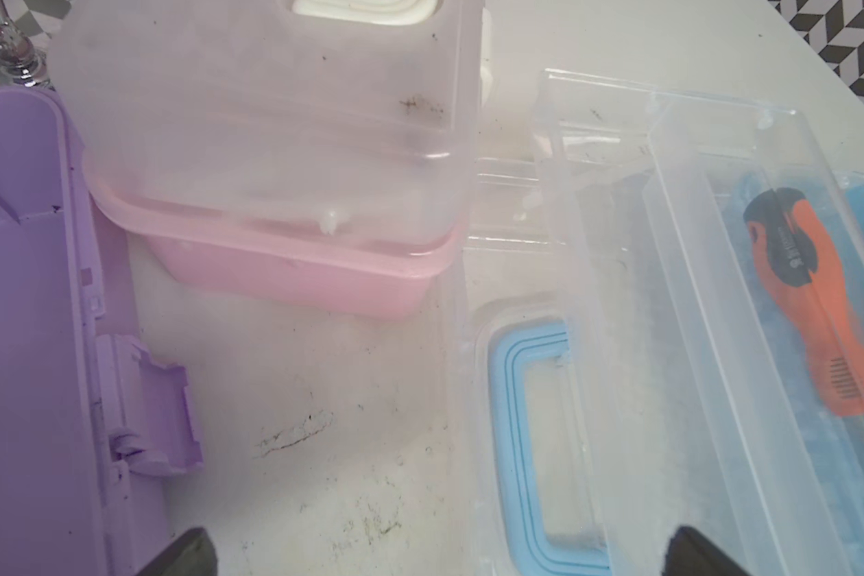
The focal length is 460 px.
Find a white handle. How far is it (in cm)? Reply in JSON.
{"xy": [406, 5], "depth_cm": 17.4}
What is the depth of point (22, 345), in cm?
22.6
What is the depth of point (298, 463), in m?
0.23
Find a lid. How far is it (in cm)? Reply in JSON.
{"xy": [269, 42], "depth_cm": 15.6}
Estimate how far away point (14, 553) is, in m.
0.19
